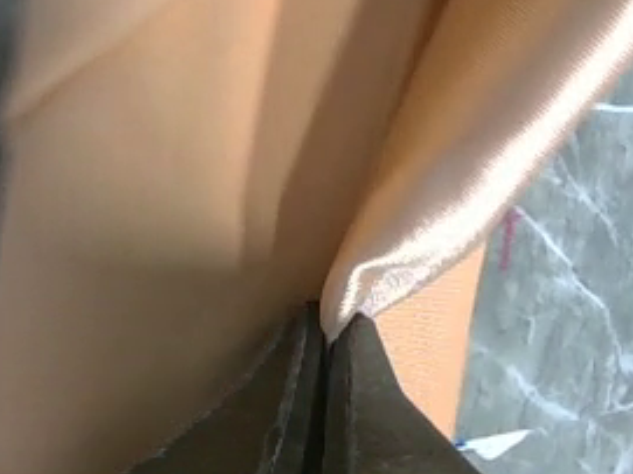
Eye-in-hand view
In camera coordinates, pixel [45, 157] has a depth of 11.9 cm.
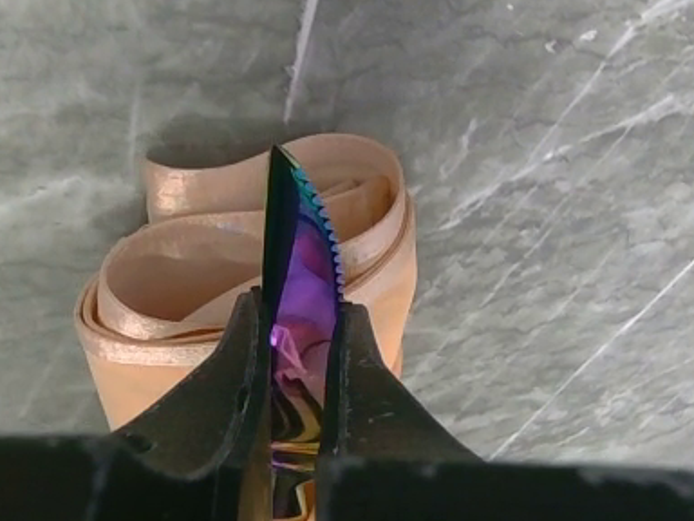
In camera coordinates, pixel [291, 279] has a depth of 13.3 cm.
